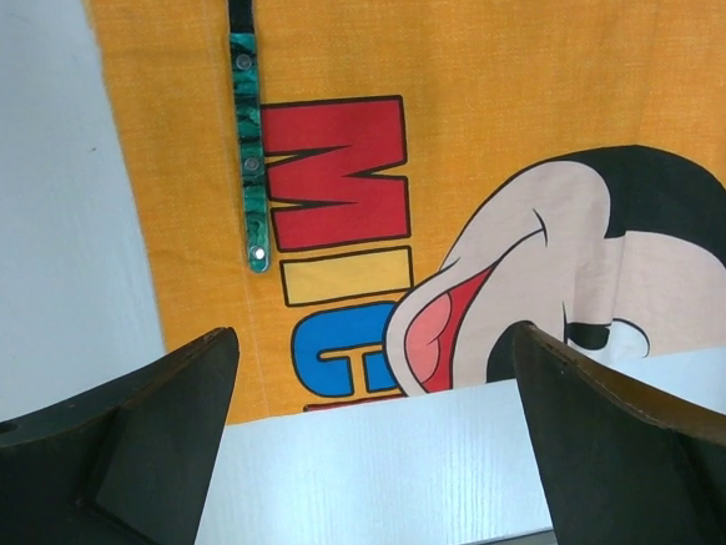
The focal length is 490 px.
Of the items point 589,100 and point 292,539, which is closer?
point 589,100

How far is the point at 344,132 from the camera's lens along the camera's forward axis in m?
0.247

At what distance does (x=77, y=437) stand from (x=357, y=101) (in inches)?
8.17

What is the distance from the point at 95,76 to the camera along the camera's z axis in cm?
22.4

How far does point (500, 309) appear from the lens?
297mm

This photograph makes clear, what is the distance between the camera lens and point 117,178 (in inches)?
9.44

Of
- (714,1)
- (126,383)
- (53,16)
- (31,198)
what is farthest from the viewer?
(714,1)

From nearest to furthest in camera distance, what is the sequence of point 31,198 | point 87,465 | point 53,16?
point 87,465, point 53,16, point 31,198

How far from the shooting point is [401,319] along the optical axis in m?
0.288

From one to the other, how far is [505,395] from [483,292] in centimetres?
8.0

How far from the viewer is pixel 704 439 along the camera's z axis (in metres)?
0.064

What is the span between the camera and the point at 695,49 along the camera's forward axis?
0.263 metres

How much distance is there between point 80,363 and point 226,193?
0.410ft

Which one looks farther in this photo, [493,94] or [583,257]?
[583,257]

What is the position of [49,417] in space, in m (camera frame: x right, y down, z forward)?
(-0.053, 0.024, 0.081)

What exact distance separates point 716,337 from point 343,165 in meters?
0.290

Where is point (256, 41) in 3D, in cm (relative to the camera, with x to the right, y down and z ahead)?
(-5.0, -10.7, 22.7)

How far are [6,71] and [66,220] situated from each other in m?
0.069

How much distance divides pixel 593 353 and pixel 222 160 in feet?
0.827

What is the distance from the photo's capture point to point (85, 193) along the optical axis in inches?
9.44

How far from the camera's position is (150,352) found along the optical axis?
0.887ft

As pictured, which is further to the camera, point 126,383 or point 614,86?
point 614,86

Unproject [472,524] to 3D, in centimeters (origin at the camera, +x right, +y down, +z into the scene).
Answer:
(8.1, 18.7, 35.6)
